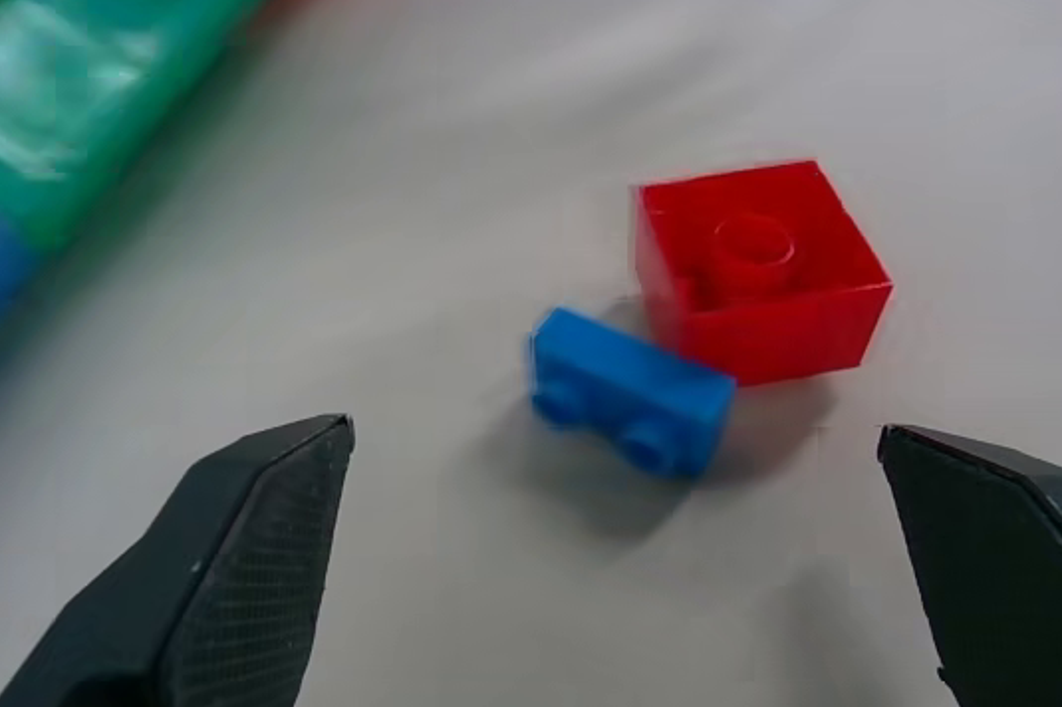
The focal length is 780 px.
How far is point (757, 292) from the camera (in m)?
0.124
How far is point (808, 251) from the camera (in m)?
0.130
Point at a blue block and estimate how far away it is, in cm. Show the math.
Position in the image: (632, 388)
Endpoints: (531, 356), (720, 438)
Span in pixels = sqrt((720 - 531)**2 + (438 - 356)**2) = 206 px
Real span ~ 3.2 cm
Depth = focal length * real span / span in pixels = 780 * 3.2 / 206 = 12.1 cm
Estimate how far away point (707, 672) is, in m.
0.104
